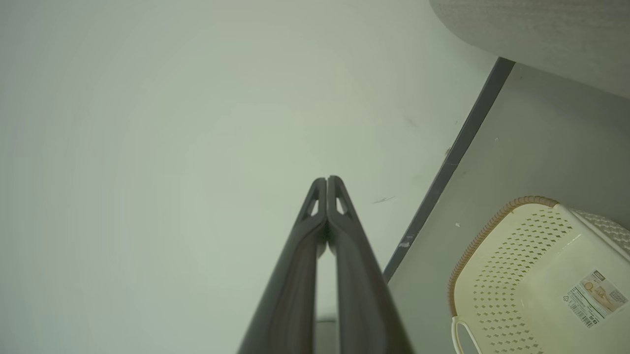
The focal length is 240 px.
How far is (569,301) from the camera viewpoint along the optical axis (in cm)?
37.1

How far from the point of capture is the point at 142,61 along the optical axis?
0.441 meters

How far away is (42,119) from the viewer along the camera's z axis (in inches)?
18.83

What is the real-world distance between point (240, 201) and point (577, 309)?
0.713m

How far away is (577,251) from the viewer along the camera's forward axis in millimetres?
365

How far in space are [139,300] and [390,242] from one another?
0.985 metres

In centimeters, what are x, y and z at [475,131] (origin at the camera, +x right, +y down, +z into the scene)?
(39.7, -11.0, 59.4)

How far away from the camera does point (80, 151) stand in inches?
21.03

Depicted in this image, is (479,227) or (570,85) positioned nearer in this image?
(570,85)

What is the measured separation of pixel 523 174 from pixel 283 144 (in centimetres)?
50.6

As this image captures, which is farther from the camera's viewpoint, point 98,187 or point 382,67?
point 98,187

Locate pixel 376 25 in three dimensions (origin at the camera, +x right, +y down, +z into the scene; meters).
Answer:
(0.115, -0.276, 0.442)

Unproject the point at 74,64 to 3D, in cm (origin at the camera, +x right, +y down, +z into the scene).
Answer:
(-44.2, -20.7, 42.8)

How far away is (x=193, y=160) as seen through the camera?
0.584 meters

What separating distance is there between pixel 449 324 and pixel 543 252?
0.365 m

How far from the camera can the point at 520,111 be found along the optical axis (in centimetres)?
48.5

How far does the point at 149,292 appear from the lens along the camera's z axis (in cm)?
90.2

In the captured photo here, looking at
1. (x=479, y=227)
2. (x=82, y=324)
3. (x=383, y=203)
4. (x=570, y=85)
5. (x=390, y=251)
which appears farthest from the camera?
(x=82, y=324)

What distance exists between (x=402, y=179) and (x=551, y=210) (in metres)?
0.363

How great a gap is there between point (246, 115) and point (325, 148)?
196 mm

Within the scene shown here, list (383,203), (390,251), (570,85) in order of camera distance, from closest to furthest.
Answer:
1. (570,85)
2. (383,203)
3. (390,251)

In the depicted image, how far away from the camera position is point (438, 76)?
1.673 feet

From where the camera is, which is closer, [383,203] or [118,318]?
[383,203]
